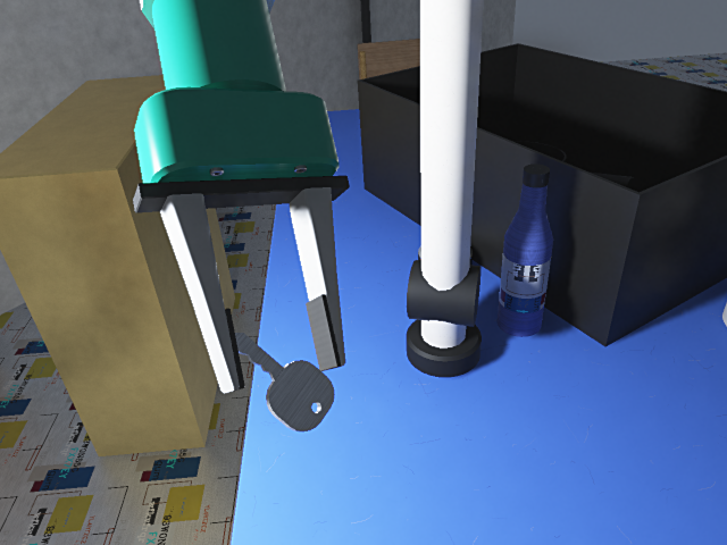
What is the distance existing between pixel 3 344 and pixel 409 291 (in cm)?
226.8

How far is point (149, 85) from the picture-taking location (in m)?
1.893

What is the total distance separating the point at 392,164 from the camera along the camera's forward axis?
3.494 feet

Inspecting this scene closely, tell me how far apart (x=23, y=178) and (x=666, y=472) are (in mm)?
1373

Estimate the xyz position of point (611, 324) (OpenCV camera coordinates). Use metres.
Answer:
(0.316, 0.066, 0.740)

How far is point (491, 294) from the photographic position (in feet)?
2.852

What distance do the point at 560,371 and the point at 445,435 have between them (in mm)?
180

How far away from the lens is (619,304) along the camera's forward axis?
2.387 feet

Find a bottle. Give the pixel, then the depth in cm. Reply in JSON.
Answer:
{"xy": [526, 258], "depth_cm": 71.7}

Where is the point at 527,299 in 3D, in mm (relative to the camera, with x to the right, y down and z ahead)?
(212, 34, 751)

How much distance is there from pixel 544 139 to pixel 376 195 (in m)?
0.401

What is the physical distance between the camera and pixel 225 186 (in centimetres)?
22.8

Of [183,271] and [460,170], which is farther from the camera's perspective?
[460,170]

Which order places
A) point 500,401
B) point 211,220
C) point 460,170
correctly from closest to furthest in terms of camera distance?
1. point 460,170
2. point 500,401
3. point 211,220

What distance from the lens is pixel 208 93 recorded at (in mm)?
217

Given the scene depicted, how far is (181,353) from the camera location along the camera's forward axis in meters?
1.694

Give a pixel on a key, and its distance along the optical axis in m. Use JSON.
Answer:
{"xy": [291, 387], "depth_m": 0.226}

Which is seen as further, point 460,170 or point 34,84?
point 34,84

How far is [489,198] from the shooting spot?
2.826ft
